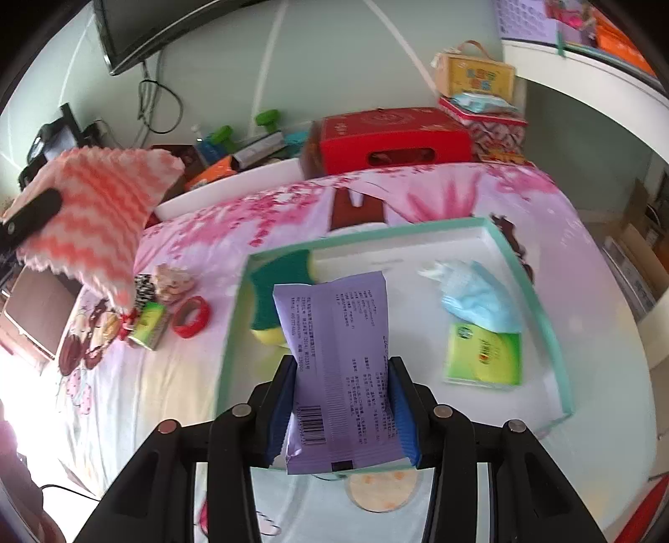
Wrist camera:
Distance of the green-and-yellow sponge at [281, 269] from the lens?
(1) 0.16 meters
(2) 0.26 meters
2
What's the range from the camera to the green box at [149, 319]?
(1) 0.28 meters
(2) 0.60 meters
1
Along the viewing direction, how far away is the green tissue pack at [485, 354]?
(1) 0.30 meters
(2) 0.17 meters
2
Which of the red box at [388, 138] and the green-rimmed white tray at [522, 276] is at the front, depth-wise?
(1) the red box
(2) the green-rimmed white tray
2
